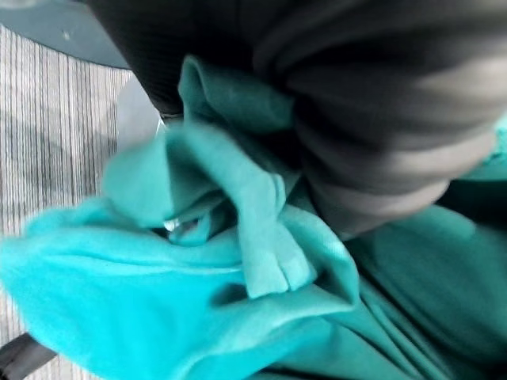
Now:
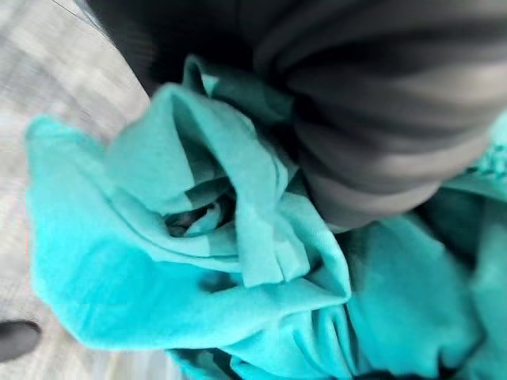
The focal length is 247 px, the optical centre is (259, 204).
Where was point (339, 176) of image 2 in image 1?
on the gripper
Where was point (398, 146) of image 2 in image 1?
on the gripper
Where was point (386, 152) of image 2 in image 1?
on the gripper
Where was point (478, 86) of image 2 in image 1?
on the gripper
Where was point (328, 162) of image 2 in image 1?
on the gripper
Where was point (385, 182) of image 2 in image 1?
on the gripper
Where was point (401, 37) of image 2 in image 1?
on the gripper
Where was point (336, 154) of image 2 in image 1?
on the gripper
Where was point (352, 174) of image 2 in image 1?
on the gripper
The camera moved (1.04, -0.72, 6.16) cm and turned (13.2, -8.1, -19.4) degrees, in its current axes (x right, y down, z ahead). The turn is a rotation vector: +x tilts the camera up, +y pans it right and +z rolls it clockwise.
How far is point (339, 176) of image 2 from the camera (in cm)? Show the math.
In image 1: it moves with the camera, so can't triangulate
Depth ≈ 6.7 cm
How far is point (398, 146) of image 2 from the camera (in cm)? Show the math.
In image 1: it moves with the camera, so can't triangulate
Depth ≈ 5.6 cm
